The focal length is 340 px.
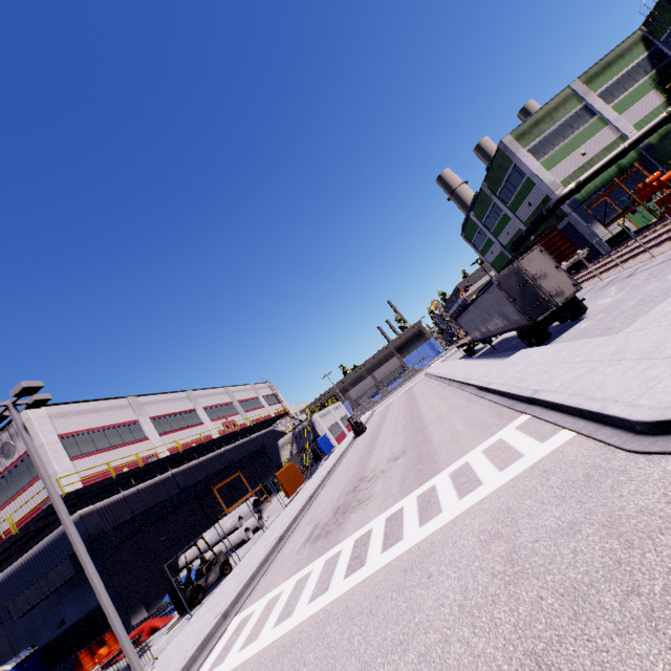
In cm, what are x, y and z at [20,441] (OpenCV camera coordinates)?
(-2016, 681, 2147)

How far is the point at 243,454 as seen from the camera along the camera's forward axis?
1518 inches

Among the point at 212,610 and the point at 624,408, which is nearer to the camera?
the point at 624,408

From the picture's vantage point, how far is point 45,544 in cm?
2036

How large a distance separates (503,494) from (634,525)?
2584 millimetres

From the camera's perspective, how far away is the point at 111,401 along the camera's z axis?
27656 mm

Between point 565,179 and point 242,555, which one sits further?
point 565,179

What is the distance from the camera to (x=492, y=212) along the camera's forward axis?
44812 millimetres

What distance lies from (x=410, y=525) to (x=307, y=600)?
9.80 ft

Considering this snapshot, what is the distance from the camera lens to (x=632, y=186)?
31.1 metres

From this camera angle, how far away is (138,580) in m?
20.4

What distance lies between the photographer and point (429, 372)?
4922 cm

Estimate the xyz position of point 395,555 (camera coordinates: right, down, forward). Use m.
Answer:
(1.24, 4.53, 6.91)

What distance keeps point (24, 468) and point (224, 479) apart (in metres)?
15.1

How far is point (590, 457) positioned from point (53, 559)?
28.1m

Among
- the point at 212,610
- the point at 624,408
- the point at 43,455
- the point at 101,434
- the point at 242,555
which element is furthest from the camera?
the point at 101,434

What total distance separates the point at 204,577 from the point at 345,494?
7.49m

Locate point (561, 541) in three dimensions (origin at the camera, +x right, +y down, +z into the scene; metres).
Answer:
(2.88, 2.63, 4.28)

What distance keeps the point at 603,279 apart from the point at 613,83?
27476mm

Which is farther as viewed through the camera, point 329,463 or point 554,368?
point 329,463

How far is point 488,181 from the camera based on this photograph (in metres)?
40.8

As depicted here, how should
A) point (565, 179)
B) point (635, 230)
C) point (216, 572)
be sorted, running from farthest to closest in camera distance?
point (565, 179), point (635, 230), point (216, 572)

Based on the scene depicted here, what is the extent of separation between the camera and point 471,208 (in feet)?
165
